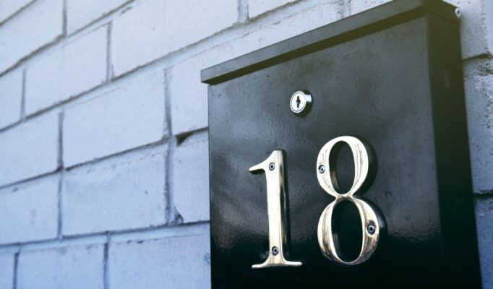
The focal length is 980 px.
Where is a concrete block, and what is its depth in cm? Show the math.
Pixel: (115, 196)
Edges: (62, 209), (164, 184)
Apparent span = √((164 - 62)² + (209 - 184)²) = 105 px
Physical span ≈ 12.0 cm
Depth = focal length × physical span / apparent span = 980 × 12.0 / 105 = 112.0 cm
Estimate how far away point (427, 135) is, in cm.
73.3
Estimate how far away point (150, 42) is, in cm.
109.3
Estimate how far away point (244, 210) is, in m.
0.86
